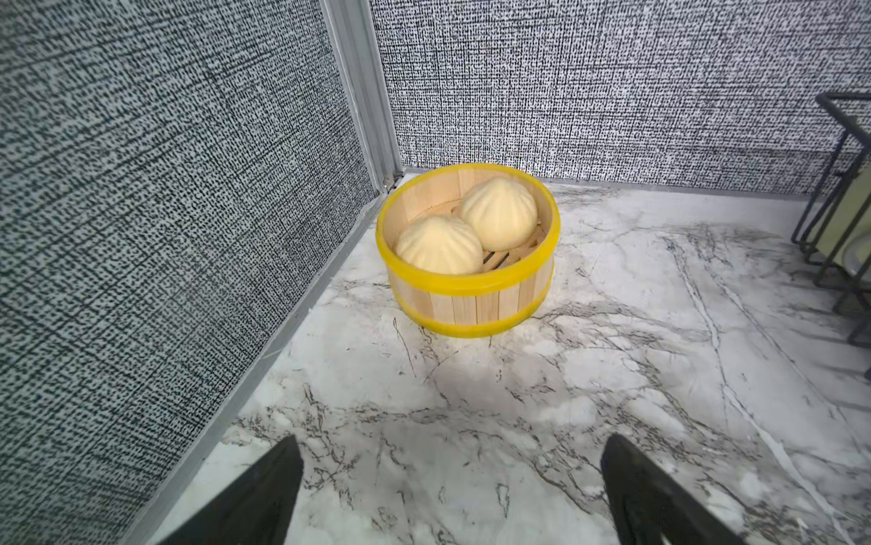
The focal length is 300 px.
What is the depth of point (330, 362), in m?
0.252
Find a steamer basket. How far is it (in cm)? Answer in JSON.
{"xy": [461, 305], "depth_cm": 23.0}
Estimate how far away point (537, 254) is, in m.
0.225
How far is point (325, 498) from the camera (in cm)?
19.1
